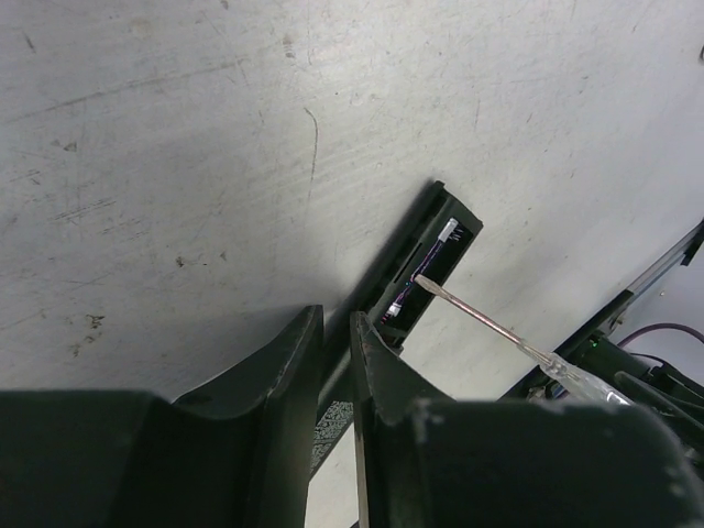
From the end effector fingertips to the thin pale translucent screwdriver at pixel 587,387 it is 121 millimeters.
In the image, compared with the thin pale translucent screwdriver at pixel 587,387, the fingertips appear higher.
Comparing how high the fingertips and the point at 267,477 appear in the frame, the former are higher.
